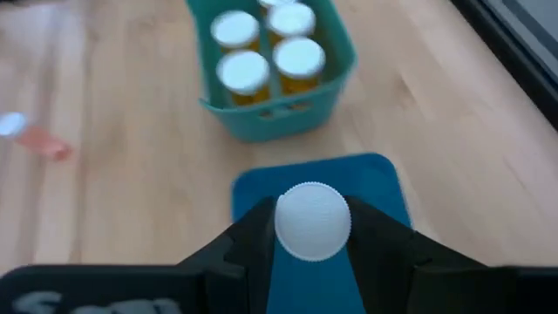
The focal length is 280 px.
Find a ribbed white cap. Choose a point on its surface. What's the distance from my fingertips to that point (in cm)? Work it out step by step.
Where the fingertips would meet: pixel (307, 206), depth ≈ 10.9 cm
Ribbed white cap: pixel (313, 221), depth ≈ 9.2 cm
Ahead = object depth - fingertip depth = 9.2 - 10.9 = -1.7 cm
Right of the fingertips ≈ 0.0 cm
Down from the fingertips ≈ 0.2 cm
Distance = sqrt(ahead^2 + right^2 + down^2) = sqrt((-1.7)^2 + 0.0^2 + 0.2^2) = 1.7 cm
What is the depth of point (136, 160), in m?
0.310
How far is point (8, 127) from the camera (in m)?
0.266
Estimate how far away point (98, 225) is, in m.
0.282
